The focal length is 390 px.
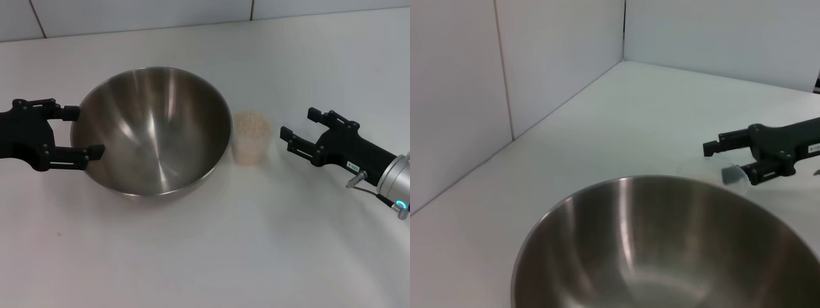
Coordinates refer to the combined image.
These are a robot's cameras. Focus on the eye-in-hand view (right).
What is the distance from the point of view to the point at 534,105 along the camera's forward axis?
0.611 m

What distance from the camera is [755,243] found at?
1.140ft

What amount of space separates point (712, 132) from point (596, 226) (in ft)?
1.064

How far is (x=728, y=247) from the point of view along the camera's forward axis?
14.36 inches

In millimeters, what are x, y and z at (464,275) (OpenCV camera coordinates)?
(-141, 115, 380)

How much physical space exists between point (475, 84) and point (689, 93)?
40.6 cm

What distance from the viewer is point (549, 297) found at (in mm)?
314

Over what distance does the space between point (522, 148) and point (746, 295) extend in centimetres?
36.0

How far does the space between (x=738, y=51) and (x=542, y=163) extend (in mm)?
469

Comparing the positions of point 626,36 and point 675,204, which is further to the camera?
point 626,36

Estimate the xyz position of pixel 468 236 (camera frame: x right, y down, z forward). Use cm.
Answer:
(-15.3, 8.7, 42.3)

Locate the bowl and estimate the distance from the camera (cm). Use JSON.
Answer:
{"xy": [666, 257], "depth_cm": 38.5}

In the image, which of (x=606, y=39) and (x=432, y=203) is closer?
(x=432, y=203)

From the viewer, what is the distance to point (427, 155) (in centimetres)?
44.3

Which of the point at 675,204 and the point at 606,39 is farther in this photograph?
the point at 606,39

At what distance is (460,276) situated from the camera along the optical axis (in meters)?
0.380

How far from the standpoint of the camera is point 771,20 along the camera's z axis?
2.358 ft

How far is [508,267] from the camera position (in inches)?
15.35
